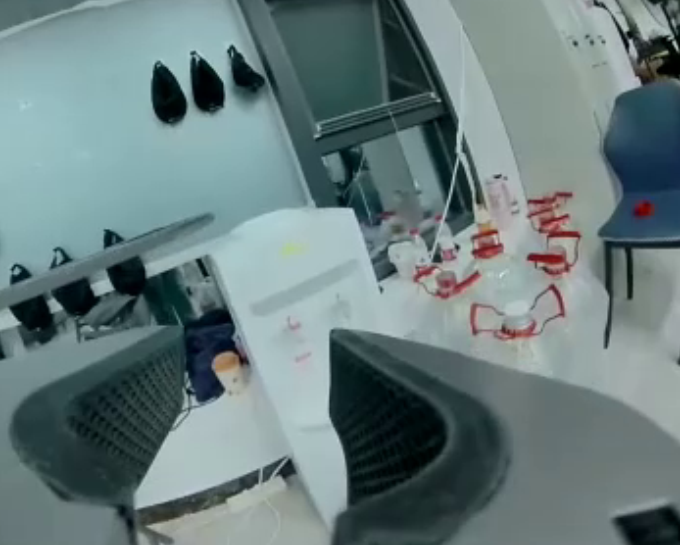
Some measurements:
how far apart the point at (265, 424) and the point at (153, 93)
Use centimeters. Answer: 124.2
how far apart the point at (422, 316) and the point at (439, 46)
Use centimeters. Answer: 132.8
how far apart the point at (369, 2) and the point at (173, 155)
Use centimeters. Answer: 141.0
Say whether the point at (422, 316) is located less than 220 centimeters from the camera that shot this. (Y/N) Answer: Y.
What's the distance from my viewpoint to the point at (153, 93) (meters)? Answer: 0.832
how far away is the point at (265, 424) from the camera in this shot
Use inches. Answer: 35.5
